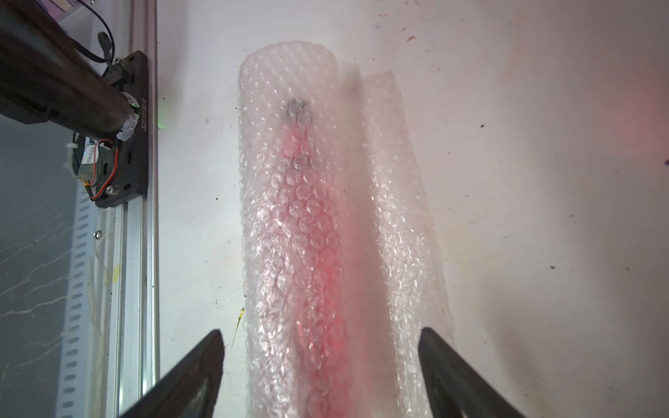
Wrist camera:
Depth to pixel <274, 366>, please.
125 mm

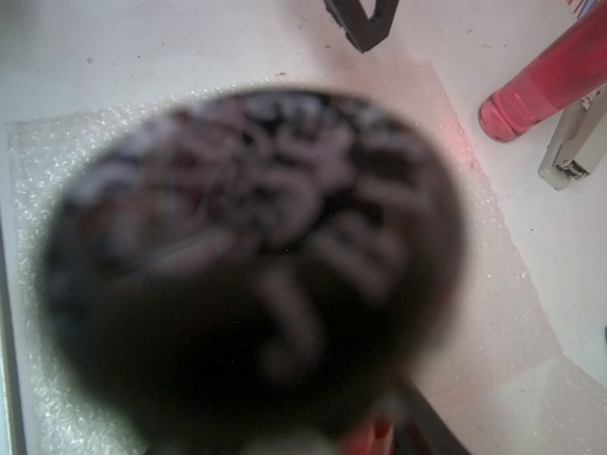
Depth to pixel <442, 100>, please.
287 mm

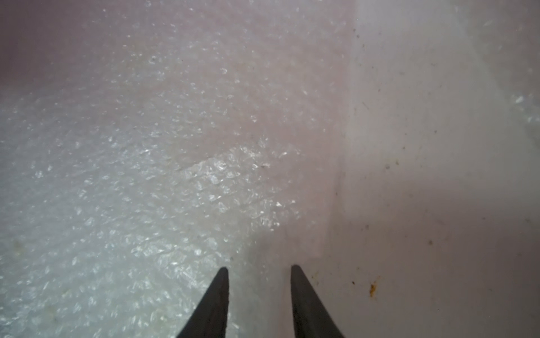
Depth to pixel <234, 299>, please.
116 mm

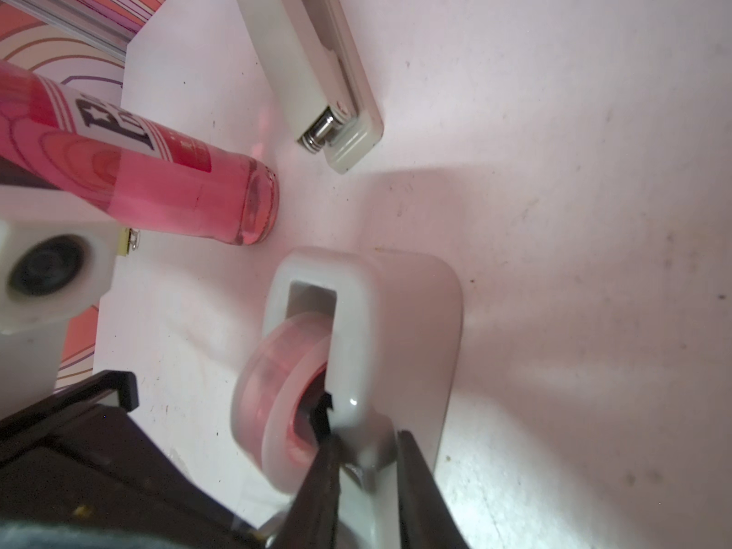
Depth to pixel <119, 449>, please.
113 mm

